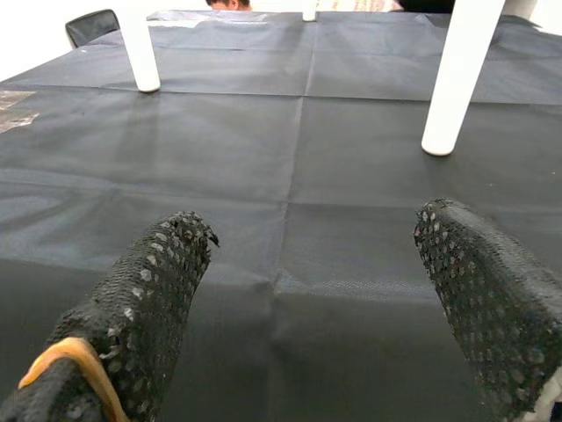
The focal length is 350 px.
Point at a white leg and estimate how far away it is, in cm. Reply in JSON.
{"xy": [475, 18], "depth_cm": 24.1}
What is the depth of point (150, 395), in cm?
6.5
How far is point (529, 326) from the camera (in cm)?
5.8
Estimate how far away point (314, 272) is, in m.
0.201
